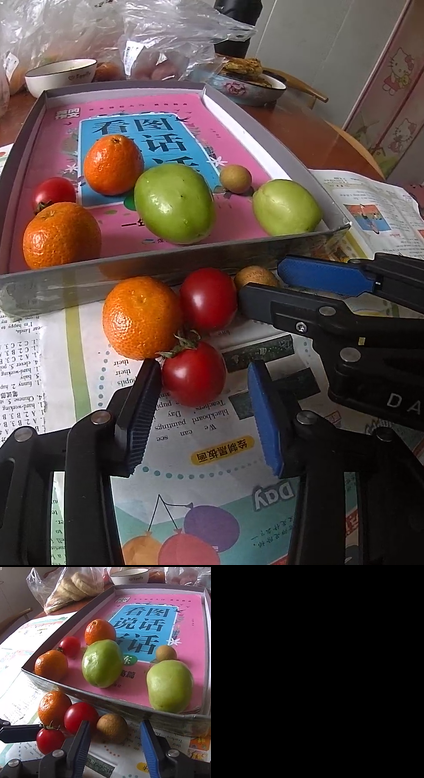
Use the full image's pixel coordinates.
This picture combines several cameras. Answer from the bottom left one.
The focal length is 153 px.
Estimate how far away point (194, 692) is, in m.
0.135
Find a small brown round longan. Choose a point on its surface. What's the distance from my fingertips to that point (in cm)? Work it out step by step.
Where the fingertips would meet: at (117, 726), depth: about 12.9 cm
Small brown round longan: at (111, 728), depth: about 12.0 cm
Forward = object depth - fingertip depth = 12.0 - 12.9 = -0.9 cm
Right of the fingertips: about -0.5 cm
Down from the fingertips: about -0.1 cm
Total distance = sqrt(forward^2 + right^2 + down^2) = sqrt((-0.9)^2 + (-0.5)^2 + (-0.1)^2) = 1.0 cm
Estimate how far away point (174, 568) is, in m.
0.277
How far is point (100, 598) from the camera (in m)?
0.301
